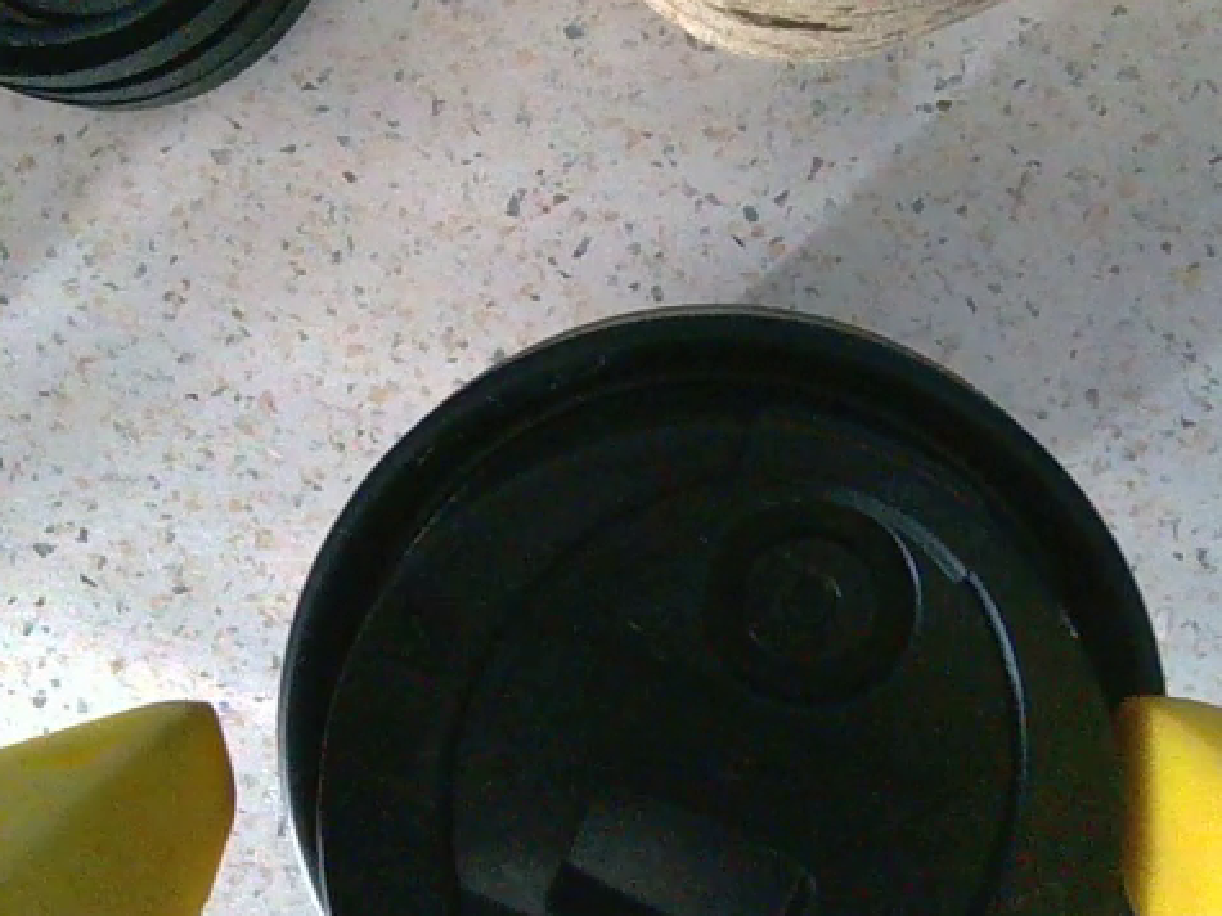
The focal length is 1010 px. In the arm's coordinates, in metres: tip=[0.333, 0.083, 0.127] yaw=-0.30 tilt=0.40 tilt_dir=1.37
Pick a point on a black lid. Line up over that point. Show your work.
Black lid: pixel (711, 662)
Spot straight below the gripper: (664, 752)
Gap right in the picture ~ 0.004 m
Gap up in the picture ~ 0.011 m
Picture right, in the arm's axes = (cos(yaw), sin(yaw)) = (cos(-0.30), sin(-0.30)) = (0.955, -0.296)
Picture up, in the arm's axes = (-sin(yaw), cos(yaw)) = (0.296, 0.955)
Move = gap right * picture right + gap up * picture up = 0.004 * (0.955, -0.296) + 0.011 * (0.296, 0.955) = (0.007, 0.009) m
Goal = tip + move = (0.333, 0.083) + (0.007, 0.009) = (0.340, 0.092) m
Length of the move = sqrt(0.007**2 + 0.009**2) = 0.011 m
Lined up before moving (within 0.02 m)? 0.011 < 0.02, so yes
